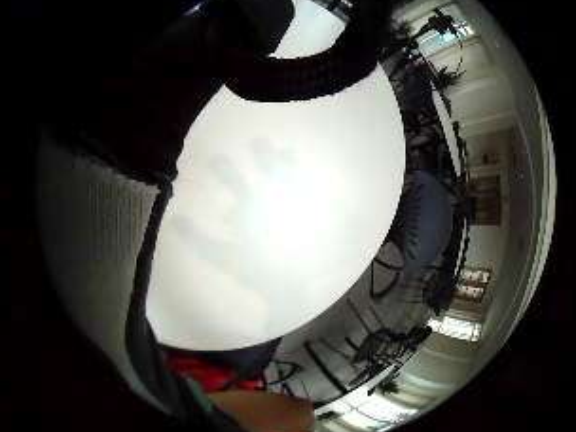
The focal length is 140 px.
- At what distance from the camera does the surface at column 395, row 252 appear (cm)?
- 171.8 cm
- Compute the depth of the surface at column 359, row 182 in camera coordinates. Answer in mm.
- 249 mm
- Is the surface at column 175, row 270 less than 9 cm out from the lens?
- no
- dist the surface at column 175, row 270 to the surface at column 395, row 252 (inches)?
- 92.3 in
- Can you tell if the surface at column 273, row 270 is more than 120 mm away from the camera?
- yes
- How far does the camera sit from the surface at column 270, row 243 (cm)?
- 19.9 cm
